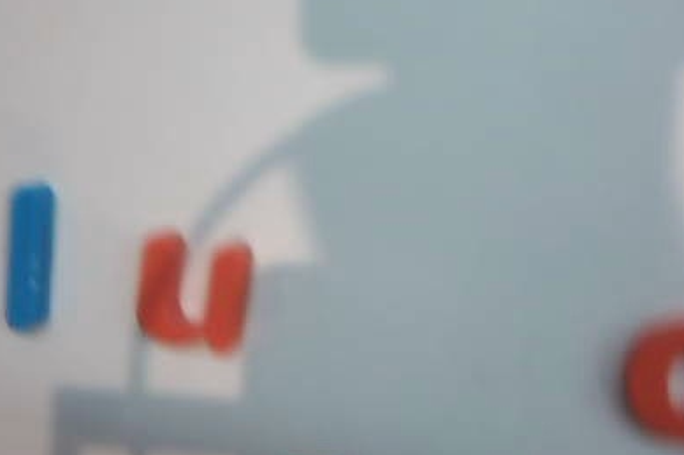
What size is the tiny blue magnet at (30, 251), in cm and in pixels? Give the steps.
Physical size: about 3.0 cm
Opposite edges: (27, 329), (33, 183)
Size in the image = sqrt((33 - 27)^2 + (329 - 183)^2) = 146 px
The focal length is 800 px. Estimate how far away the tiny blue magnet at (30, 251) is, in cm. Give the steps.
Distance from the camera = focal length * physical size / size in the image = 800 * 3.0 / 146 = 16.4 cm
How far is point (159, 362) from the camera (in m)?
0.167
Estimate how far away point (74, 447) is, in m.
0.172
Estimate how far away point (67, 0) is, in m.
0.165
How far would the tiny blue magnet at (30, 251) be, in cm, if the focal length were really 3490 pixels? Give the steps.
Distance from the camera = focal length * physical size / size in the image = 3490 * 3.0 / 146 = 71.7 cm
